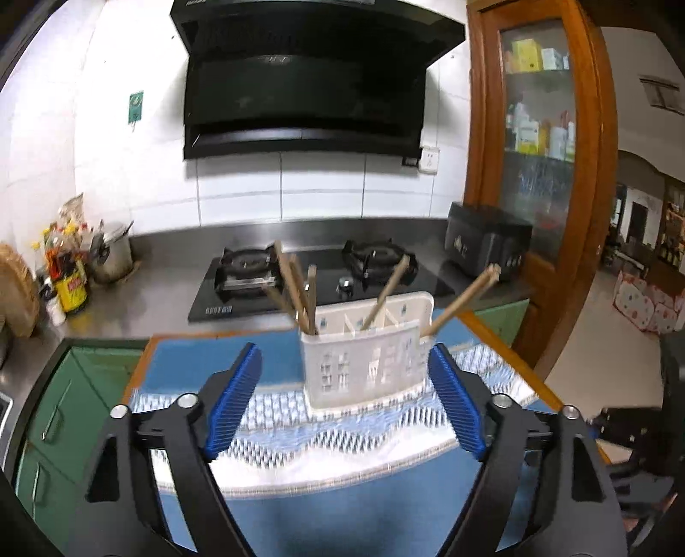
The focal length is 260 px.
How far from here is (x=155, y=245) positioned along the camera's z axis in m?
0.86

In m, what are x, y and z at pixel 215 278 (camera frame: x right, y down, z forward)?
(-0.409, 0.003, 0.761)

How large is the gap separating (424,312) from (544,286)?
74.1cm

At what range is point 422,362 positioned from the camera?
36.9cm

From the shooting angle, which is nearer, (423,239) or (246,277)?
(246,277)

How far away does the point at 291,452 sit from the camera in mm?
282

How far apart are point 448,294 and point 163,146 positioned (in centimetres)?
113.4

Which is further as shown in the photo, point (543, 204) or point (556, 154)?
point (543, 204)

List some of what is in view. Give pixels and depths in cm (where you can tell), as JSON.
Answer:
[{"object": "stove", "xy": [308, 274]}, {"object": "white utensil holder", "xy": [363, 355], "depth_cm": 31.3}]

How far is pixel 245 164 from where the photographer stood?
0.87 metres

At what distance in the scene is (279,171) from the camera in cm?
91.3

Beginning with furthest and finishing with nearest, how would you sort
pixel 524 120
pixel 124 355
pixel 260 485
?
pixel 524 120 > pixel 124 355 > pixel 260 485

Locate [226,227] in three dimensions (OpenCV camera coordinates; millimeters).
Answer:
(-452, -189, 920)

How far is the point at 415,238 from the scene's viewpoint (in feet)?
3.80

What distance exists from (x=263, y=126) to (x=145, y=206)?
1.855 feet

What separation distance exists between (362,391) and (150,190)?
102.8 cm

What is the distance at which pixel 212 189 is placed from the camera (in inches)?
34.25

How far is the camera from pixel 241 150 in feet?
2.58
